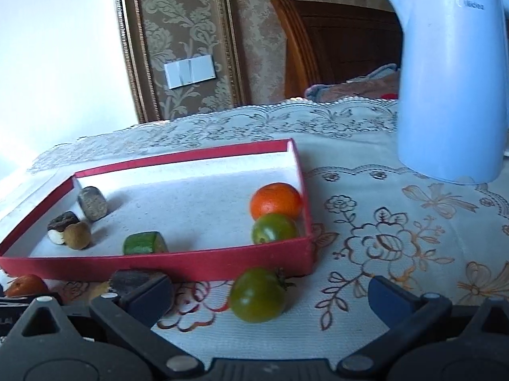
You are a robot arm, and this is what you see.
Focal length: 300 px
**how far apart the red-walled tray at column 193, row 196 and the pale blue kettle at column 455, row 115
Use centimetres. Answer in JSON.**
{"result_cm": 29.8}

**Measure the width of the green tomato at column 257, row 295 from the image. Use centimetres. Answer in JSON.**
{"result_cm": 3.4}

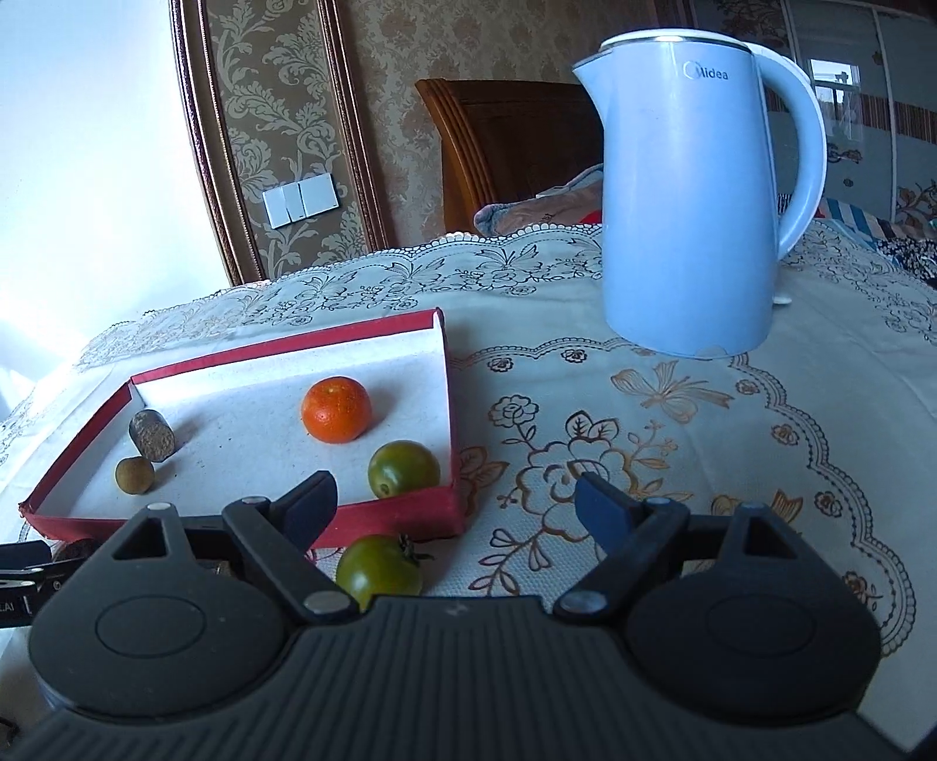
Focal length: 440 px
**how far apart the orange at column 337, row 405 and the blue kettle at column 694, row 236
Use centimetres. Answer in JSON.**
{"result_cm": 25.2}

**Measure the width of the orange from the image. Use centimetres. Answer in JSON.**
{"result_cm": 4.3}

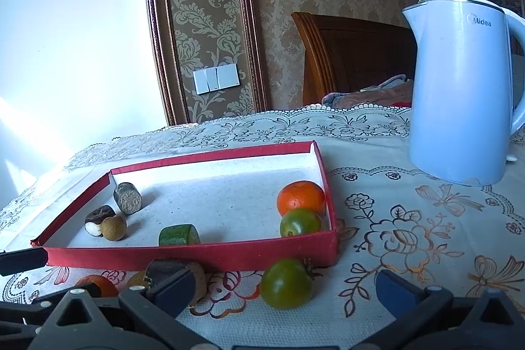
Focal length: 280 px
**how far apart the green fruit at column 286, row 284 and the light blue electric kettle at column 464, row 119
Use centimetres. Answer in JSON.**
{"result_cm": 26.9}

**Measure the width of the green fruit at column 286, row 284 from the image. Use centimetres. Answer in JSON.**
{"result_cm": 3.3}

